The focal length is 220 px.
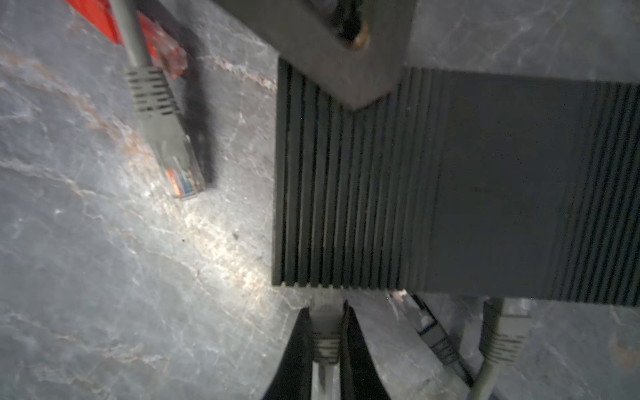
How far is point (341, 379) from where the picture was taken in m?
0.07

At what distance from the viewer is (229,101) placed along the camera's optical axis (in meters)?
0.09

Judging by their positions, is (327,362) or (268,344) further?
(268,344)

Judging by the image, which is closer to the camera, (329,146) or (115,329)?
(329,146)

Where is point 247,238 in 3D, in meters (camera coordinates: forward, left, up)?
(0.099, 0.034, -0.019)

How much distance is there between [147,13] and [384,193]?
11.0cm

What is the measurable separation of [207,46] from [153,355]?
134mm

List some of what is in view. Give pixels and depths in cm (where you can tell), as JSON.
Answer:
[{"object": "loose grey plug", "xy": [166, 138], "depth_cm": 8.1}, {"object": "switch", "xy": [450, 180]}]

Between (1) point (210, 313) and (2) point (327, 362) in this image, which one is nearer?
(2) point (327, 362)

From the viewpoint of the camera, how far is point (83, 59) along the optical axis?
0.292ft

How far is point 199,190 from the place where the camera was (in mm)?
91

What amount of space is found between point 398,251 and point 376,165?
2.7 centimetres

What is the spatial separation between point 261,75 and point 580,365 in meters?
0.19

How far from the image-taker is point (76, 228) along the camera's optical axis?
0.10 m

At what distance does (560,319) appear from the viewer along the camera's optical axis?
105 millimetres

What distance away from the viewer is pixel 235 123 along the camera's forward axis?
9.2 centimetres

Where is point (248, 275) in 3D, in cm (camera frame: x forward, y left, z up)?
(10.2, 3.4, -3.5)

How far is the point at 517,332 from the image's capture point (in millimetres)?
87
